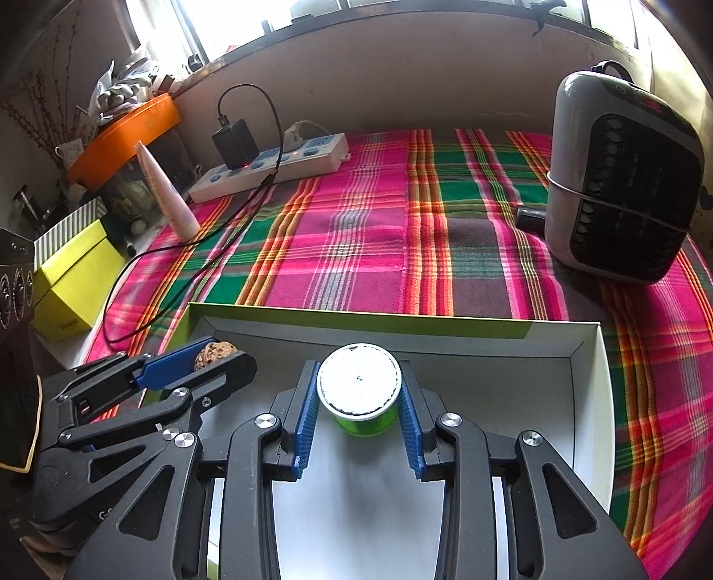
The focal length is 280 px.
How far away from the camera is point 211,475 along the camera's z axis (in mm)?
62

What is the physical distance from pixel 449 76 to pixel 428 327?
1.345 feet

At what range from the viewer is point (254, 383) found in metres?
0.16

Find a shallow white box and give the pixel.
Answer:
(588, 401)

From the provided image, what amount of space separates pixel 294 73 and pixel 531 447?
1.715 feet

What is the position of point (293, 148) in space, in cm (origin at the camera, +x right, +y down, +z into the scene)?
(-8.0, -20.0, 32.0)

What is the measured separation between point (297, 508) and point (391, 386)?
84mm

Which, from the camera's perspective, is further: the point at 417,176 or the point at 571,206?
the point at 417,176

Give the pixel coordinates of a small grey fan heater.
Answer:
[624,178]

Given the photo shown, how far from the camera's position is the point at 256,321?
15.7 centimetres

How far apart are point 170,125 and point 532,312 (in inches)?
23.95

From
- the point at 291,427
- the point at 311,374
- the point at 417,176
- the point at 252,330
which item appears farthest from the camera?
the point at 417,176

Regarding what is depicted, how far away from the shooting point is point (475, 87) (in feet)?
0.98

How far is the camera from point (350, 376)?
10.6 centimetres

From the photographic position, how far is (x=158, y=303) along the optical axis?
9.38 inches

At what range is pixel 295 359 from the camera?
160mm

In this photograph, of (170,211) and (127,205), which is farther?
(127,205)

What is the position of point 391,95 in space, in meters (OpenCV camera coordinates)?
(0.059, -0.322, 0.344)

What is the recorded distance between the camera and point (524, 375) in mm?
119
